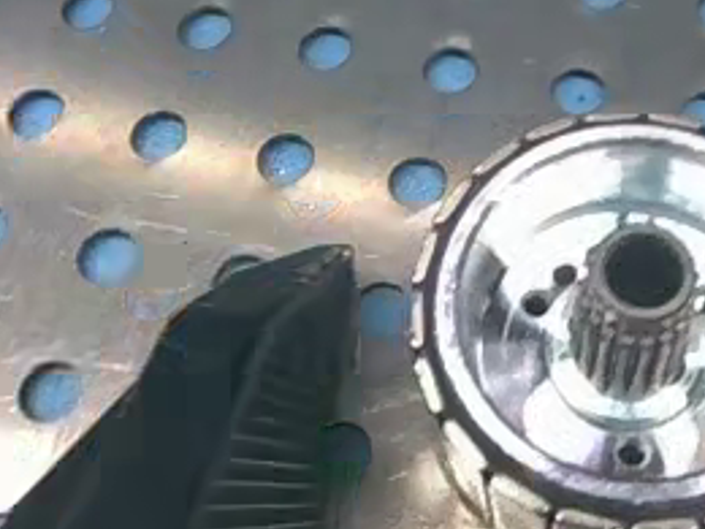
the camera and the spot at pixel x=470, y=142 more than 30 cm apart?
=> No.
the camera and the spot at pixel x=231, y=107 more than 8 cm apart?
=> Yes.
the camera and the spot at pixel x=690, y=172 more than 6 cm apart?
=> Yes.
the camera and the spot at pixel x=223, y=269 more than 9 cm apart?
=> Yes.
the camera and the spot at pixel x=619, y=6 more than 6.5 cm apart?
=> Yes.
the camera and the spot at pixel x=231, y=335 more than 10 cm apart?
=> No.
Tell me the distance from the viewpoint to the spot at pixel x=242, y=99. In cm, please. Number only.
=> 13.1
